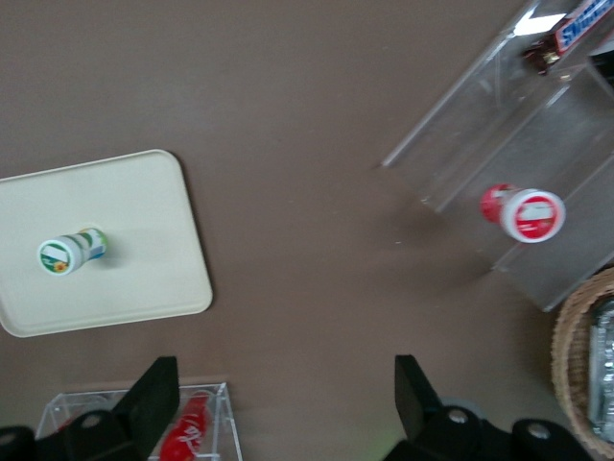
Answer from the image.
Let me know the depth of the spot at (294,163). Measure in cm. 55.0
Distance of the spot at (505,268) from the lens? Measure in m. 0.540
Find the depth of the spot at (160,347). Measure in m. 0.638
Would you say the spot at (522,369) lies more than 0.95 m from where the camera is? no
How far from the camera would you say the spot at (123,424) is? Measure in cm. 10.2
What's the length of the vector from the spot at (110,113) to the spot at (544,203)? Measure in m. 0.586
